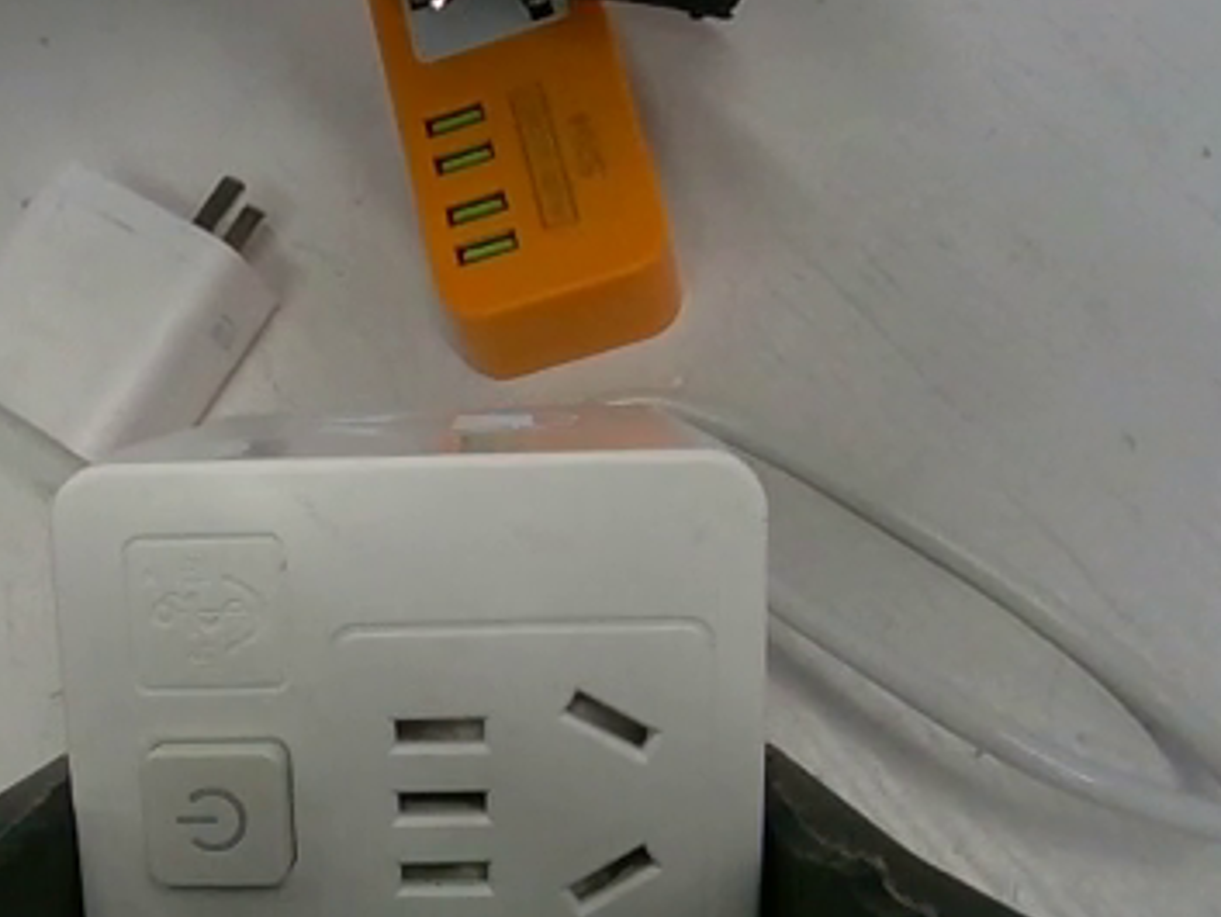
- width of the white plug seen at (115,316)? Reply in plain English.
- About 5.5 cm.
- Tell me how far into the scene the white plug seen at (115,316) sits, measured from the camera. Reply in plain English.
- Around 28.8 cm.
